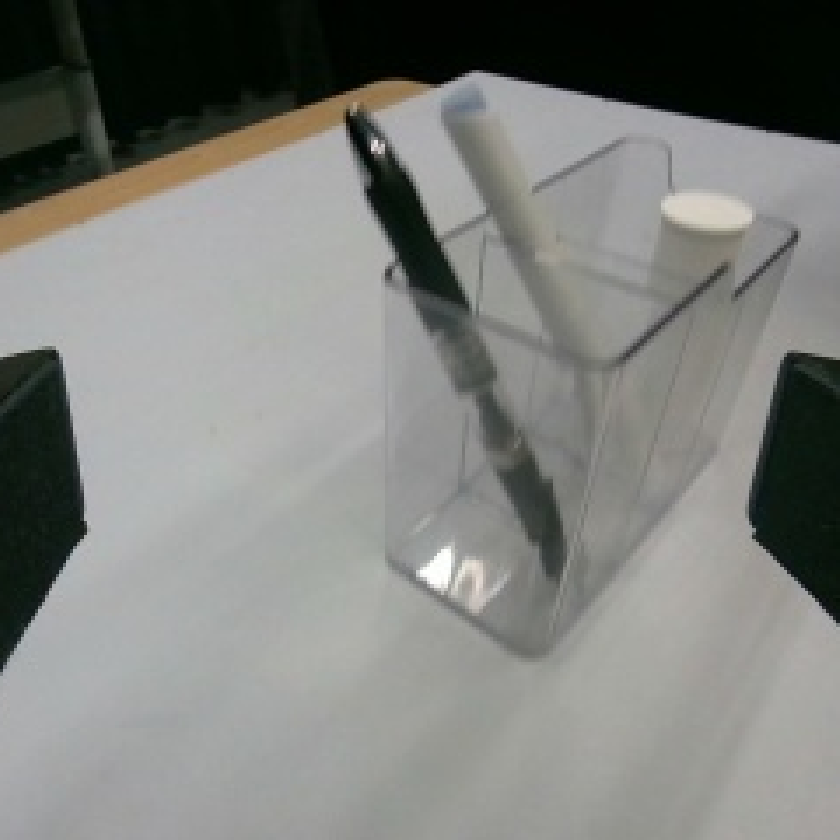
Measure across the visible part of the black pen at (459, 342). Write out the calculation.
Actual size ≈ 12.2 cm
Edges: (354, 105), (560, 569)
Apparent size = sqrt((560 - 354)^2 + (569 - 105)^2) = 508 px
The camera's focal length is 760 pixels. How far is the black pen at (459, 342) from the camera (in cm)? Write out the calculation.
Depth = focal length * actual size / apparent size = 760 * 12.2 / 508 = 18.3 cm
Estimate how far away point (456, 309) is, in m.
0.168
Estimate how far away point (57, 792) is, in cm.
18.9
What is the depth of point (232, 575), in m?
0.240
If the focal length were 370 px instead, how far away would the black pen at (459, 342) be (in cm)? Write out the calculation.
Depth = focal length * actual size / apparent size = 370 * 12.2 / 508 = 8.9 cm
